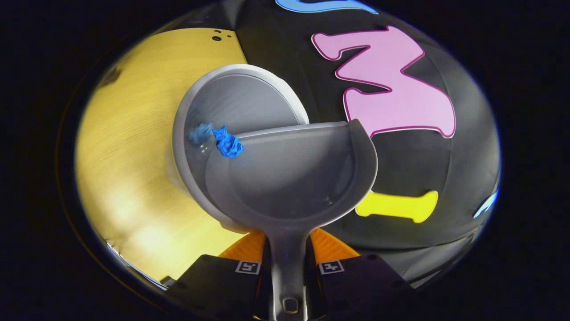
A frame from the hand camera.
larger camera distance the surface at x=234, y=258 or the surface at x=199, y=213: the surface at x=199, y=213
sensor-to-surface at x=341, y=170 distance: 16 centimetres
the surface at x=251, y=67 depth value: 13 centimetres
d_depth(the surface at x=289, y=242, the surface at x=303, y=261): 2 centimetres
